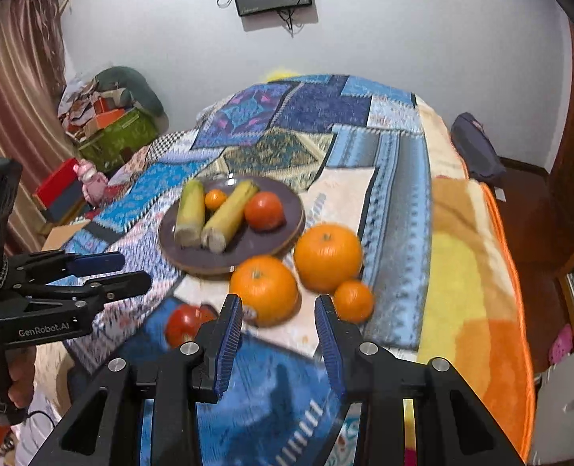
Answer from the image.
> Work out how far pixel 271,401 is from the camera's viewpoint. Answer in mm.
It's roughly 161 mm from the lens.
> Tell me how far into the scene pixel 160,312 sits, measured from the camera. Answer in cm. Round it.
The depth is 22 cm.
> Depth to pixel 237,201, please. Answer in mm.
Close to 301 mm.
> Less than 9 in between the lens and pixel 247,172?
no
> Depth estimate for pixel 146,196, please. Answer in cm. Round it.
The depth is 42 cm.
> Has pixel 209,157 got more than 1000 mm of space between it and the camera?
no
